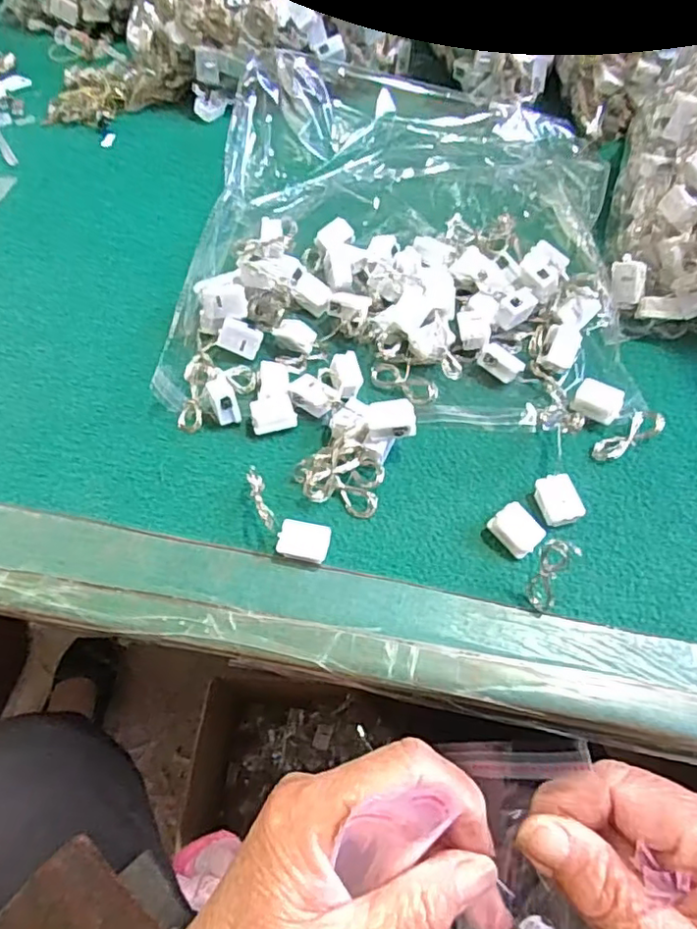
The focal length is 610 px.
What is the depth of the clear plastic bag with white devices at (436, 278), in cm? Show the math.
Edge pixels: (151, 386), (635, 386)
Physical size ≈ 34.6 cm
Apparent size = 635 - 151 = 484 px
Distance from the camera = focal length × physical size / apparent size = 610 × 34.6 / 484 = 43.6 cm
